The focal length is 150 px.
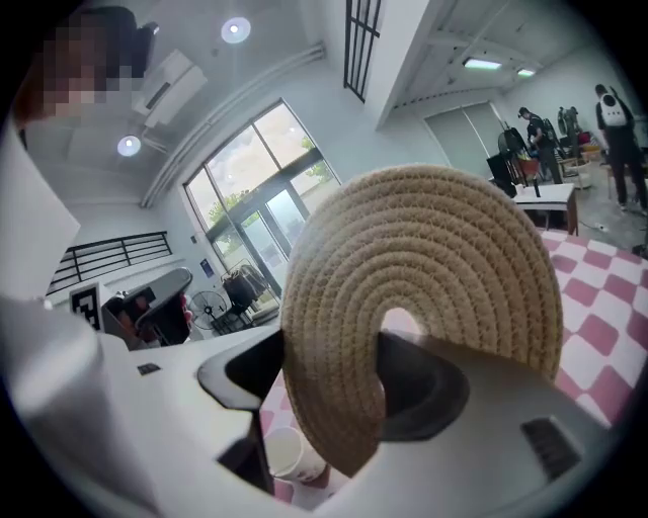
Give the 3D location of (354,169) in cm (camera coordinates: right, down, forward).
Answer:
(47.8, -163.4, 270.8)

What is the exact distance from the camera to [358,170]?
8.877 feet

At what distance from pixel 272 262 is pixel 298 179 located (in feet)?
6.403

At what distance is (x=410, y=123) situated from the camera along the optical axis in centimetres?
240.4

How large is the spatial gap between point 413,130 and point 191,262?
6113 millimetres

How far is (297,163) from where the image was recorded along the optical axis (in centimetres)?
294.7

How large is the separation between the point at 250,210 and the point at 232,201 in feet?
1.919

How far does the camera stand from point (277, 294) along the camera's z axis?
354.7 centimetres

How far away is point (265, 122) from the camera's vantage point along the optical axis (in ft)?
9.163

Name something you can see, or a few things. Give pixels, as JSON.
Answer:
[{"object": "lid", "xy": [426, 263]}, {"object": "cup", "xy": [290, 455]}]

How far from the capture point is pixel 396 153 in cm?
257.6

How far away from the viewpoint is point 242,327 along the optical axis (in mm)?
3285

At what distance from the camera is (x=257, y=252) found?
340.0 centimetres

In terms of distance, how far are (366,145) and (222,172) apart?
341.3cm

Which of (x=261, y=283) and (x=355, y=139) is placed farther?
(x=261, y=283)

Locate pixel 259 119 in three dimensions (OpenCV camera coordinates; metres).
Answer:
(-1.695, -3.236, 2.774)

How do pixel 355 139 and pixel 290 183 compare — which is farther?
pixel 290 183

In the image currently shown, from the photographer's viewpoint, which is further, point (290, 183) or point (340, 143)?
point (290, 183)
